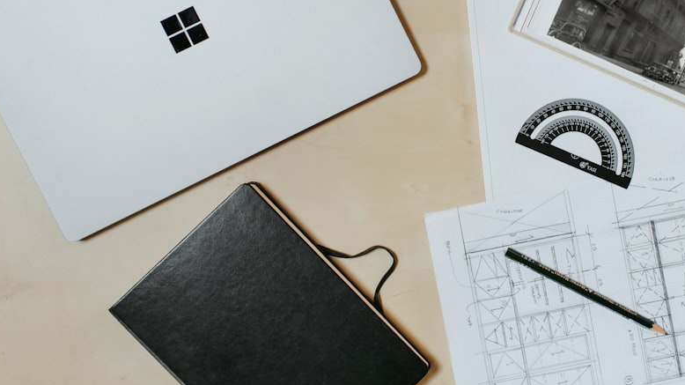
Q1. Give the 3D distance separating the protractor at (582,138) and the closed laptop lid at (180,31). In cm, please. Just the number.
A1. 33.2

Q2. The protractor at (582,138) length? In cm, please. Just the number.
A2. 9.1

